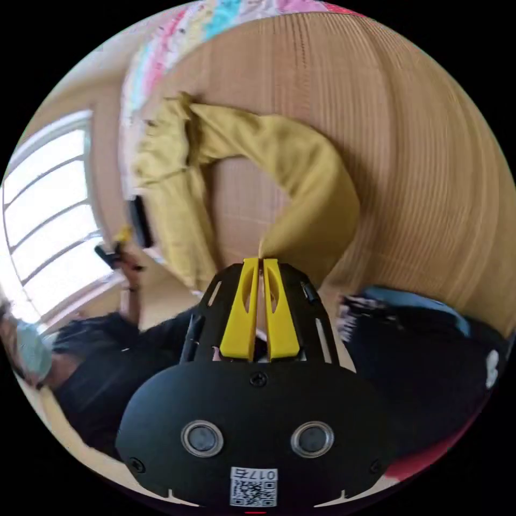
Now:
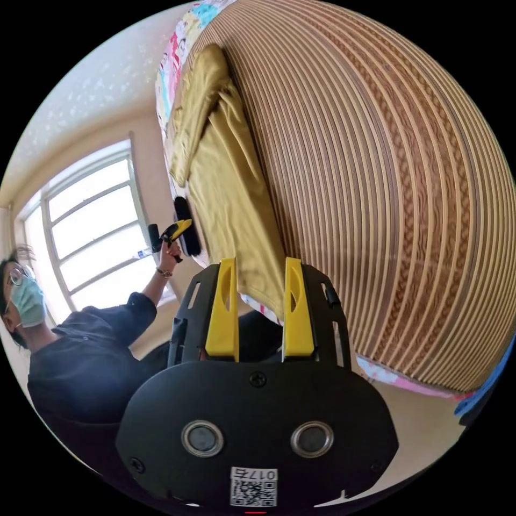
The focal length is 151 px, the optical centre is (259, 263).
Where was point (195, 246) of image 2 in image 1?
[152, 241]
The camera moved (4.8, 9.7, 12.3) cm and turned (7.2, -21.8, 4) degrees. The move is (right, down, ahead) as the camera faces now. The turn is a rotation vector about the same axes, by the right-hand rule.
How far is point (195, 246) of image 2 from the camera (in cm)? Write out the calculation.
In image 1: (152, 241)
Lens distortion: too large to triangulate
Depth by eye ≈ 73.6 cm
